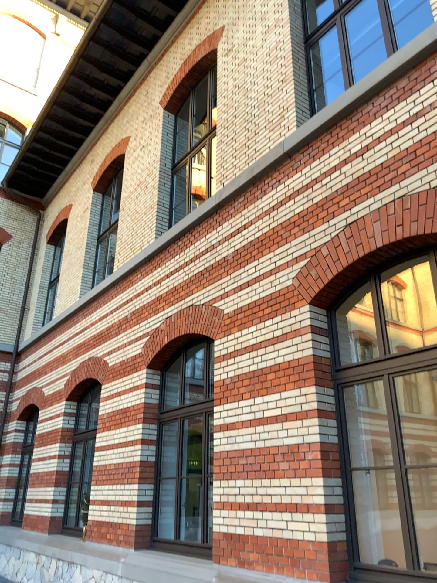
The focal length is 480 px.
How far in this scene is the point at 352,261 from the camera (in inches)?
173

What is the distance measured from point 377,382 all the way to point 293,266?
1419 millimetres

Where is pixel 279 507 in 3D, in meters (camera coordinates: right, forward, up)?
(0.56, 4.33, -1.99)

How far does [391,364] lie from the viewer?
4.08m

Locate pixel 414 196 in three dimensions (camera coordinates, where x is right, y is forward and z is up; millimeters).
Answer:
(1631, 4004, 742)

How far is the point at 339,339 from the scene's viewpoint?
4.63 metres

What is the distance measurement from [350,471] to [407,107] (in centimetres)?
322

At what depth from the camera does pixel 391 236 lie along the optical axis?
414 centimetres

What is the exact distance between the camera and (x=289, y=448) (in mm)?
4418

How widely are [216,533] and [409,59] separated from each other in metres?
4.90

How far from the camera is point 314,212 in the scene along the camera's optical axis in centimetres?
490

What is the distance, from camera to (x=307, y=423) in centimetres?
436

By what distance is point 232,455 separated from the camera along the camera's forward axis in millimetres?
4984

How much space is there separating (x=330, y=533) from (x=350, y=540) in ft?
0.56

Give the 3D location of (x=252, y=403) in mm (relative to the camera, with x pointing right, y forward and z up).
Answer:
(354, 4875, -1188)

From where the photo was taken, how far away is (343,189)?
4.70 meters
